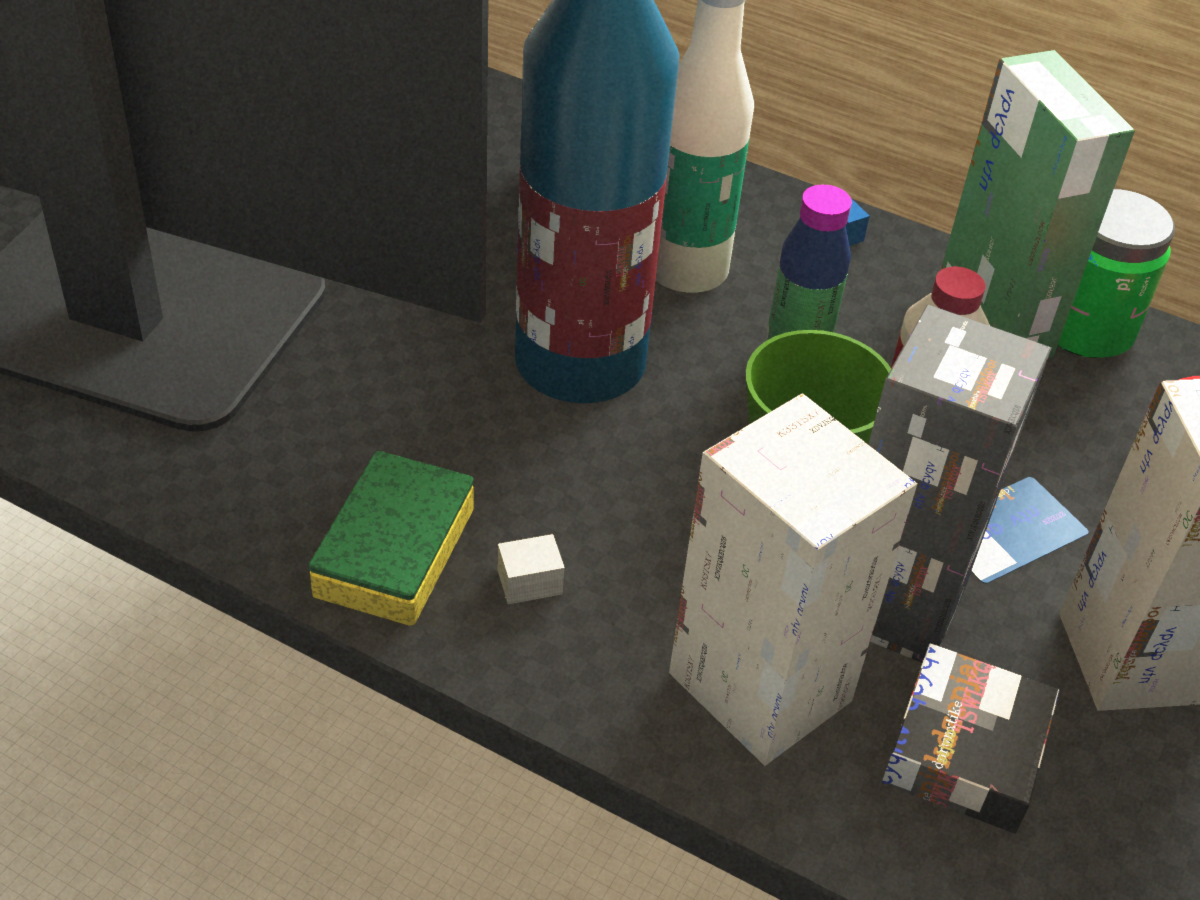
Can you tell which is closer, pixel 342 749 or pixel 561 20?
pixel 561 20

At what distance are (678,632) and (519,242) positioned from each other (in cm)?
27.3

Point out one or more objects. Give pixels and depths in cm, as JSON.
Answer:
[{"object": "box", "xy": [972, 738], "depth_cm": 81.4}]

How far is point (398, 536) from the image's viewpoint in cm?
88.6

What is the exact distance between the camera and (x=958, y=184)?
148.8 centimetres

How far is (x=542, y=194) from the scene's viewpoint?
90.8 cm

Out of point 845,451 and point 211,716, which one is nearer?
point 845,451

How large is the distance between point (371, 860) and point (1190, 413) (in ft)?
3.801

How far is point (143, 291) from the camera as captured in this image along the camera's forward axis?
997mm

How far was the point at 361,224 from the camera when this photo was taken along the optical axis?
0.914 m

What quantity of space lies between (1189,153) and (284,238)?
82.4 cm

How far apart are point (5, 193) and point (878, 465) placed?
0.711 m

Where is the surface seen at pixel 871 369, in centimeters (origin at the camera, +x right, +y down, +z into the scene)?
(16.5, -4.9, 94.9)

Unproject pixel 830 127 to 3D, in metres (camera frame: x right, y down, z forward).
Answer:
(0.224, -0.314, 1.519)

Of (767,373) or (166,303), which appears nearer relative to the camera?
(767,373)

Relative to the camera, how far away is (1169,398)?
77.0 centimetres

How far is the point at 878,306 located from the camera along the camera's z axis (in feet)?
3.606

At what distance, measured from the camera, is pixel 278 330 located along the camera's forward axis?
1030mm
